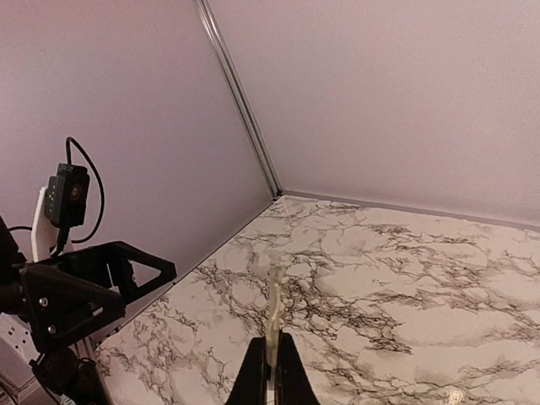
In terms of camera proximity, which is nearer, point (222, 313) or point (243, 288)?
point (222, 313)

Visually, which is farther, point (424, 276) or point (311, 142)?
point (311, 142)

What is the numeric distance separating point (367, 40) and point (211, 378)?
68.7cm

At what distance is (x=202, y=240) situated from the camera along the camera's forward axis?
0.828 m

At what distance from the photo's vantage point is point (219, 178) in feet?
2.799

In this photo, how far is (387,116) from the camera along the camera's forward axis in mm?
563

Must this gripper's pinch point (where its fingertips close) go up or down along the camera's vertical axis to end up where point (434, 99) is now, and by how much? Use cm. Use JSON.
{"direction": "up", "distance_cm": 24.3}

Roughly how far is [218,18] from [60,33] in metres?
0.447

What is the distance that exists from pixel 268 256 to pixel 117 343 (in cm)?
41.2

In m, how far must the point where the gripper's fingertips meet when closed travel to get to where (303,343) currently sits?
0.380

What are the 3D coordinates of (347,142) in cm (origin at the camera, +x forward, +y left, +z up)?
(68.1, -20.4, 14.2)

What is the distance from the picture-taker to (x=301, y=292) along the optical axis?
0.525 metres

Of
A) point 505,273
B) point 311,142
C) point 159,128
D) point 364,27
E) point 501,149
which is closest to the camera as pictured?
point 505,273

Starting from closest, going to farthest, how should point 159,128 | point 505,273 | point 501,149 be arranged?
point 505,273 < point 501,149 < point 159,128

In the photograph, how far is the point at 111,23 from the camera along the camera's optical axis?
57.1 centimetres

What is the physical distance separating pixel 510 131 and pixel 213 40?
2.603 ft

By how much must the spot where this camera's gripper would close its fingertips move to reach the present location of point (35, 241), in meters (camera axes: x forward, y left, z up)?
(0.101, 0.198, 0.016)

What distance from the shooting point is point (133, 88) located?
645mm

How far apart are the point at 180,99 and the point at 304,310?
0.608m

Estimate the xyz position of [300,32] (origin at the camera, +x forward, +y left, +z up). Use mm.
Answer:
(592, -86, 387)

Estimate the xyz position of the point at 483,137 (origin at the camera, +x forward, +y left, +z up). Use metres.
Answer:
(0.426, -0.411, 0.118)

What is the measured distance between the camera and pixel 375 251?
54.5cm

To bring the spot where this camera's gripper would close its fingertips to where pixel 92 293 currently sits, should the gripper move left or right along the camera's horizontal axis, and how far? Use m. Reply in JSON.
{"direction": "left", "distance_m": 0.114}

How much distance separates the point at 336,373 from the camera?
357mm

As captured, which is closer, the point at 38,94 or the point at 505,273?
the point at 505,273

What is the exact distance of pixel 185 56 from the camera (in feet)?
2.391

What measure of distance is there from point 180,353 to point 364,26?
727 mm
